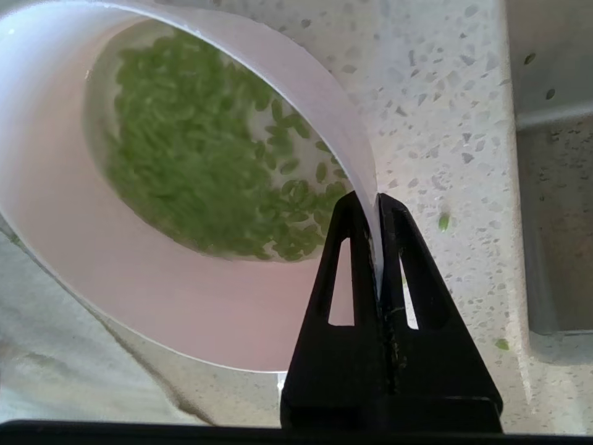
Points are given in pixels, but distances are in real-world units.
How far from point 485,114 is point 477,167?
19mm

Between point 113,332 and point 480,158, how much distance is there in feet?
0.82

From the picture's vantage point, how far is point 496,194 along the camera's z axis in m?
0.14

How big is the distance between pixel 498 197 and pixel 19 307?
0.28m

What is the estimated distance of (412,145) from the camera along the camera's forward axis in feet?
0.44

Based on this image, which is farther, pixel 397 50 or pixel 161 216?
pixel 161 216

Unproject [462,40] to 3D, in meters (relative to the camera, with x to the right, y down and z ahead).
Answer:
(0.048, -0.053, 0.111)

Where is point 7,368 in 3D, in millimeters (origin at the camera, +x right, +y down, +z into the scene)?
(-210, 106, 308)

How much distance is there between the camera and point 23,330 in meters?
0.27

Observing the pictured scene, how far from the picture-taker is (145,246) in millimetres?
194

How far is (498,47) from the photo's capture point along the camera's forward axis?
4.35 inches

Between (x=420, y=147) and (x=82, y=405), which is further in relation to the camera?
(x=82, y=405)

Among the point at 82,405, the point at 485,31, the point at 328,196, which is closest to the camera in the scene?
the point at 485,31

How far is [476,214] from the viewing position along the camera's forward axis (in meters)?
0.14

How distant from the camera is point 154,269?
0.19 metres

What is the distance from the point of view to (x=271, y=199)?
167 millimetres

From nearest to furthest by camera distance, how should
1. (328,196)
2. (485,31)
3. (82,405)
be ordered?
1. (485,31)
2. (328,196)
3. (82,405)

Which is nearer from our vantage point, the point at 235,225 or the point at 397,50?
the point at 397,50

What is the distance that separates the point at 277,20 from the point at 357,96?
0.112 ft

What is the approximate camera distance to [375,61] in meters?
0.12

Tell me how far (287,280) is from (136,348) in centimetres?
15.6

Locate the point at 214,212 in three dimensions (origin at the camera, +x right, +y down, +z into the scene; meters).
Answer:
(-0.036, -0.004, 0.180)

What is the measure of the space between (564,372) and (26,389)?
0.37 meters
